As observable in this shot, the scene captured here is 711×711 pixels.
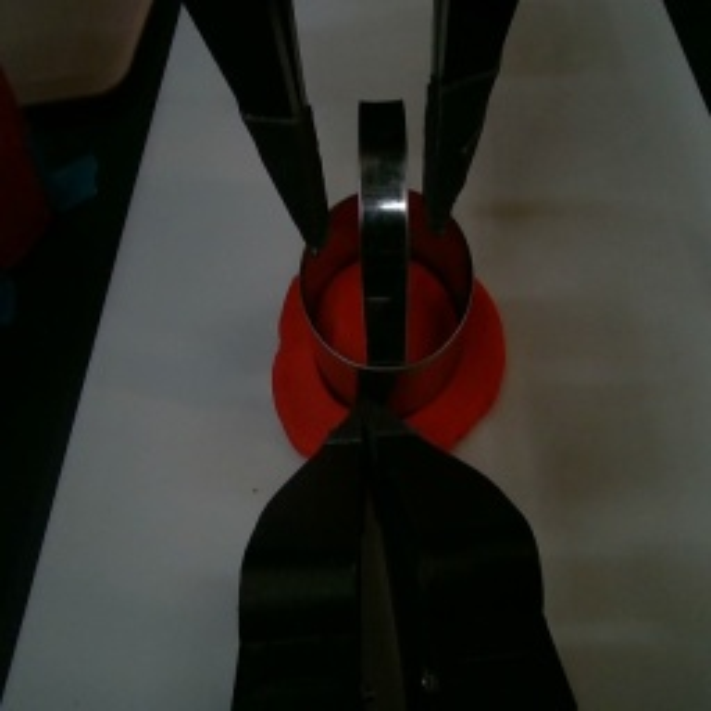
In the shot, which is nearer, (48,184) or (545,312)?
(545,312)

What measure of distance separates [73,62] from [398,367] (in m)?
0.238

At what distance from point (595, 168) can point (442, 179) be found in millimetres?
106

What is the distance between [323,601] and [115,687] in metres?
0.098

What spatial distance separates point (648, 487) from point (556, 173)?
10.3cm

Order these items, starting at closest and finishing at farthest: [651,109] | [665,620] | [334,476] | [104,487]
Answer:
[334,476], [665,620], [104,487], [651,109]

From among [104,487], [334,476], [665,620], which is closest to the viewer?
[334,476]

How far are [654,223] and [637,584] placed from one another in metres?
0.108

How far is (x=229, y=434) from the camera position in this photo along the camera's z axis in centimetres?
15.4

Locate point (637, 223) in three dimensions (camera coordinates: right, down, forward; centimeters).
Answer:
(11.3, -4.0, 17.2)

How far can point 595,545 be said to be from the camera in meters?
0.130

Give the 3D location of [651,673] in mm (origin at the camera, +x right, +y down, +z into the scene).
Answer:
(81, 65, 118)

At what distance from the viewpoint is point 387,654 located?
0.404 feet

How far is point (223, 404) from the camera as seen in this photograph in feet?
0.519

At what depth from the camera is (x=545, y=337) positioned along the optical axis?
0.517ft

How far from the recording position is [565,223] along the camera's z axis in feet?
0.575

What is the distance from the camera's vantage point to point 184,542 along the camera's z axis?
141mm

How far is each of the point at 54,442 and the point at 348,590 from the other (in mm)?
142

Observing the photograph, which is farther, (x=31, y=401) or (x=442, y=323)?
(x=31, y=401)

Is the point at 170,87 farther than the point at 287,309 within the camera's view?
Yes

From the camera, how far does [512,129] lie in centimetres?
19.7

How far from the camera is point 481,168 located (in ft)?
0.622

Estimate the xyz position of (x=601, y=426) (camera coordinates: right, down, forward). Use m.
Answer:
(0.082, 0.018, 0.144)
